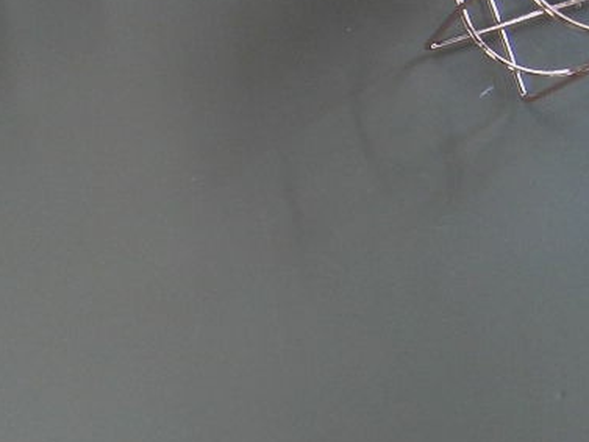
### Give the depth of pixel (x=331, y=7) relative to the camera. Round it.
41 centimeters

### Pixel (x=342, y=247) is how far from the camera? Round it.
40 centimeters

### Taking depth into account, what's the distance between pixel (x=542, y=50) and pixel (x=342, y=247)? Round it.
16 centimeters

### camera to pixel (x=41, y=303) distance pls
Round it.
38 centimeters

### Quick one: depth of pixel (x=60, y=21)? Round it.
39 centimeters

